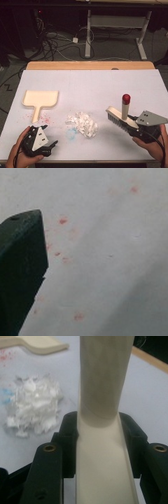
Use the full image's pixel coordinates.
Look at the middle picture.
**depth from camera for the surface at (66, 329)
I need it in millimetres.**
Roughly 131 mm from the viewpoint.

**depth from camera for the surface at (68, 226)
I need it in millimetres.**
Roughly 157 mm from the viewpoint.

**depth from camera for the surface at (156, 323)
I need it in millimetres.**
Roughly 113 mm from the viewpoint.

